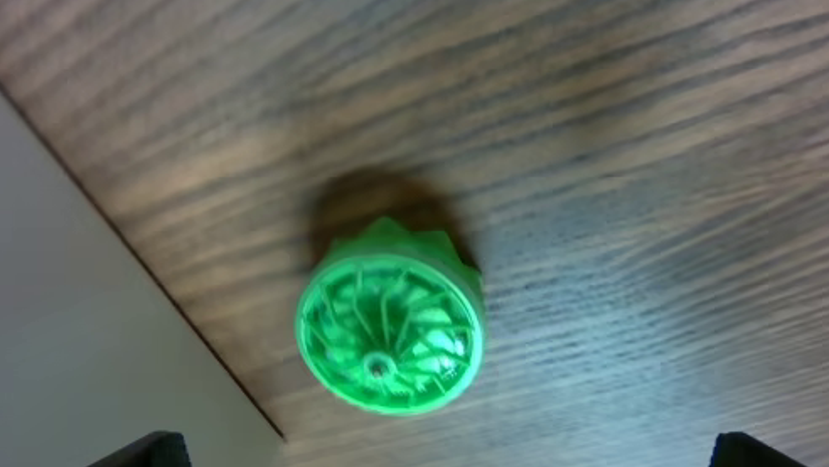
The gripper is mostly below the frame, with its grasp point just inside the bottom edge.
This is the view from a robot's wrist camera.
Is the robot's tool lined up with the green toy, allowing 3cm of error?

Yes.

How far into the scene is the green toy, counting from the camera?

14.0cm.

